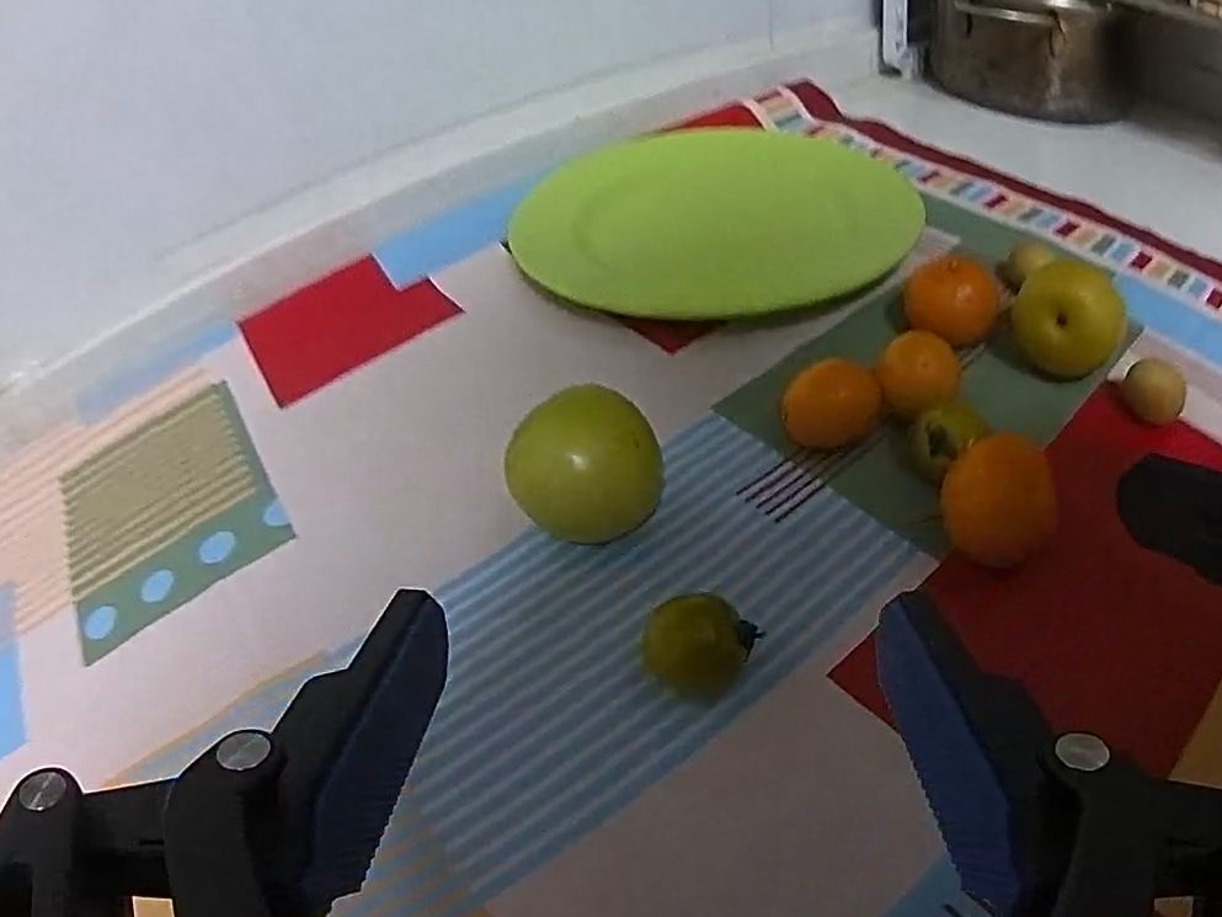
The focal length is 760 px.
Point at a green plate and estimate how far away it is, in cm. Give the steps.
Location: (686, 222)
Endpoints: (508, 236), (923, 211)
Apparent span = sqrt((923 - 508)^2 + (236 - 211)^2) = 416 px
Real span ≈ 22.0 cm
Depth = focal length * real span / apparent span = 760 * 22.0 / 416 = 40.2 cm
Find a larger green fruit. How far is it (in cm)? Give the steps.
Location: (583, 460)
Endpoints: (536, 407), (636, 527)
Apparent span = sqrt((636 - 536)^2 + (527 - 407)^2) = 156 px
Real span ≈ 4.8 cm
Depth = focal length * real span / apparent span = 760 * 4.8 / 156 = 23.4 cm
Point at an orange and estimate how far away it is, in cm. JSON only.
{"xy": [1001, 505], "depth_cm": 20.5}
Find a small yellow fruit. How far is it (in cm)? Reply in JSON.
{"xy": [1151, 388], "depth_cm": 25.1}
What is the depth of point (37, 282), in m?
0.30
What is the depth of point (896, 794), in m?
0.17
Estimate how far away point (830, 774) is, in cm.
17.9
